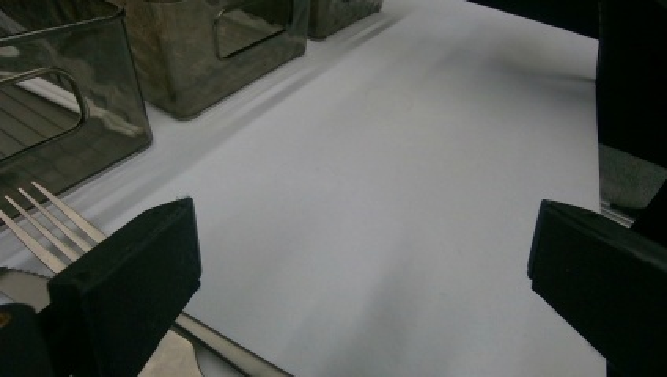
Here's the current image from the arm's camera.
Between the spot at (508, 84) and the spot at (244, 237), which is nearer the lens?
The spot at (244, 237)
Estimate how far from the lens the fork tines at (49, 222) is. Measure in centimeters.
~16.5 centimeters
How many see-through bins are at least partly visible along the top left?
Three bins
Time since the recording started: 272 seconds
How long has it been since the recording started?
It has been 272 seconds since the recording started.
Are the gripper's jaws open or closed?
Open
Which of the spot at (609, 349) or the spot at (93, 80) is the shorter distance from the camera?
The spot at (609, 349)
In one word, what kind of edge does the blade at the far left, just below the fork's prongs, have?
Serrated
